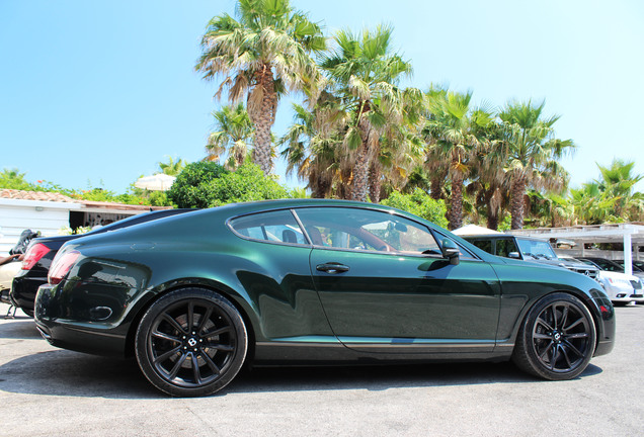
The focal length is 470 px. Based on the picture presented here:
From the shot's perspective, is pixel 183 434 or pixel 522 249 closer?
pixel 183 434

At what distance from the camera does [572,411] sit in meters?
3.00

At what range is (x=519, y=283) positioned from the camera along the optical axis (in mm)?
3629

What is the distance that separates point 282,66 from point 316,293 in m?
13.7

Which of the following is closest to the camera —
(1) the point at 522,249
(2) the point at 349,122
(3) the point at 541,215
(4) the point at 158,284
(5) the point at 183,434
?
(5) the point at 183,434

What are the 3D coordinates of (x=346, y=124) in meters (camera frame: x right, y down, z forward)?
(0.96, -3.61, 18.25)

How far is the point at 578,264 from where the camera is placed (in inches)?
495

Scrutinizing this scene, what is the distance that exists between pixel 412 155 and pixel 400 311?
724 inches

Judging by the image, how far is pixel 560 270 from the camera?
3.85 meters

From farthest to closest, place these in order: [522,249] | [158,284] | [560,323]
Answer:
[522,249]
[560,323]
[158,284]

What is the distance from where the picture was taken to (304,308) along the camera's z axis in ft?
10.5

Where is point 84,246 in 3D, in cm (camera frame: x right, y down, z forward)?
(-160, 19, 319)

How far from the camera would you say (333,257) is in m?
3.34

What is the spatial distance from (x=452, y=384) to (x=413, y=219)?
128 centimetres

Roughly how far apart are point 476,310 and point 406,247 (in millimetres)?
683

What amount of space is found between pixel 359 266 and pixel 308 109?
16.6 metres

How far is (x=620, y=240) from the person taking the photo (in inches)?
863

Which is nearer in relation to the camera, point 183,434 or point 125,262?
point 183,434

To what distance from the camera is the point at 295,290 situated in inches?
126

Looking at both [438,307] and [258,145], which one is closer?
[438,307]

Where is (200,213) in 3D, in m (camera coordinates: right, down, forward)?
(-0.87, -0.03, 3.42)

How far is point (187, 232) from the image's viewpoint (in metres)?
3.27

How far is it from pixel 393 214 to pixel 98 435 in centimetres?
241
